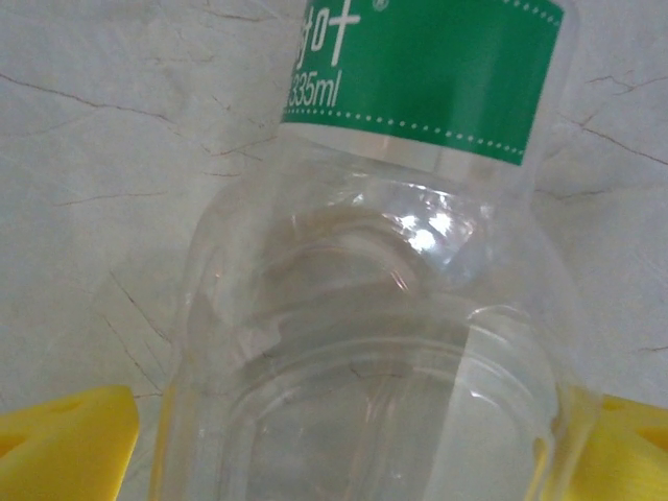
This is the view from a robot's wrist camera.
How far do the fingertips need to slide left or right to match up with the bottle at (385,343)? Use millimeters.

About 14 millimeters right, I think.

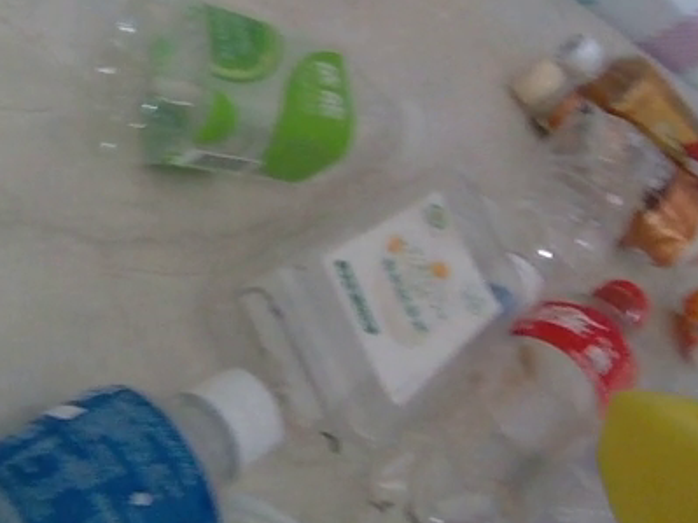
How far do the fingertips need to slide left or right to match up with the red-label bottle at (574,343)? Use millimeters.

About 153 millimeters right, I think.

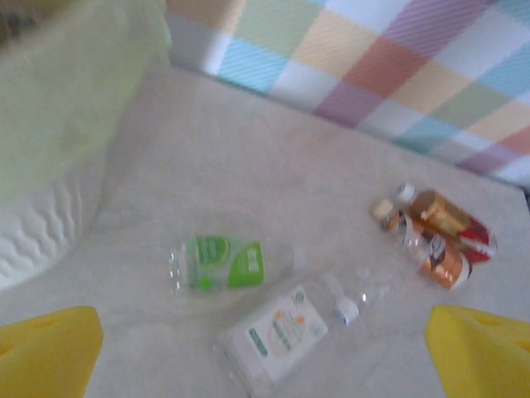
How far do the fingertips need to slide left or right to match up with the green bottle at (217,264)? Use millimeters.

About 45 millimeters left, I think.

